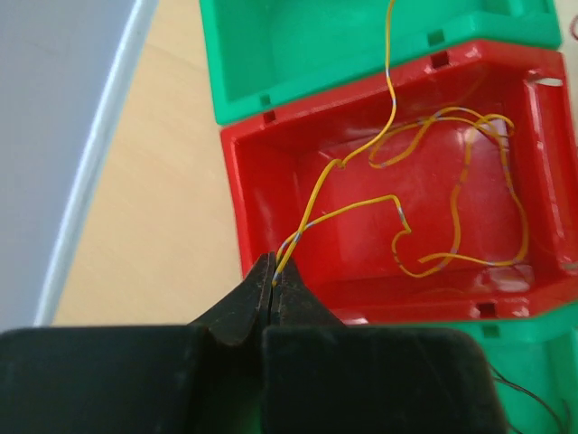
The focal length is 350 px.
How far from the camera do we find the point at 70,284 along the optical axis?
40.2cm

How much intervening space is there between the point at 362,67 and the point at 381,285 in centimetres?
12.8

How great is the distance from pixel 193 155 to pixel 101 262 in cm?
16.7

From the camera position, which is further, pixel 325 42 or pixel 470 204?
pixel 325 42

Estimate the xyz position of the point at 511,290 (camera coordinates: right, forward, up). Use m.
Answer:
(0.102, 0.162, -0.032)

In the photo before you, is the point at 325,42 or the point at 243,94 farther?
the point at 325,42

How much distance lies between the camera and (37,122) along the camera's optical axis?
1.077 ft

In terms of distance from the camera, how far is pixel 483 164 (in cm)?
21.6

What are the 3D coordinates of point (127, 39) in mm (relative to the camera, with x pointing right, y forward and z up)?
(-164, 350, 183)

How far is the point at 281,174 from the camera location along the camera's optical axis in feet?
0.799

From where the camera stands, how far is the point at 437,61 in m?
0.157

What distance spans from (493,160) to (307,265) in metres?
0.138

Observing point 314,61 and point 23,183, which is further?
point 23,183

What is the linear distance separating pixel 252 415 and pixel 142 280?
317mm

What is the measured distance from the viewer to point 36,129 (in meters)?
0.331

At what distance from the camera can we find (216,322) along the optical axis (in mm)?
78

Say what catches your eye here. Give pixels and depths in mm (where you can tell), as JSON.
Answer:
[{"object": "red bin", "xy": [249, 199], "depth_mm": 209}, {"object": "yellow wire", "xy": [298, 234]}]

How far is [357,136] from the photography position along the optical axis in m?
0.238
